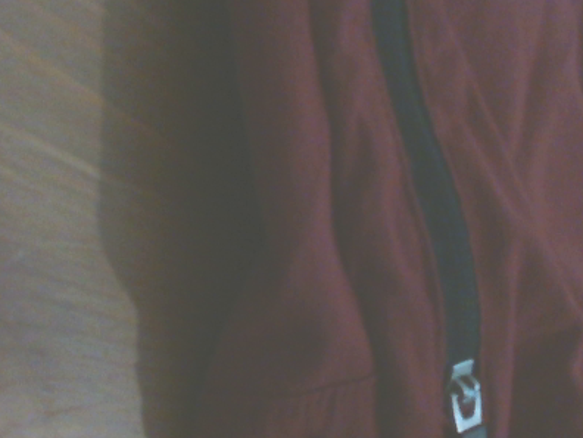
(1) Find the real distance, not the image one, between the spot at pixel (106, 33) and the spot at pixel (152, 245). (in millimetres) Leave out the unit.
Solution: 32
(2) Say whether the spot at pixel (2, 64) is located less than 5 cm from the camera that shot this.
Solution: no
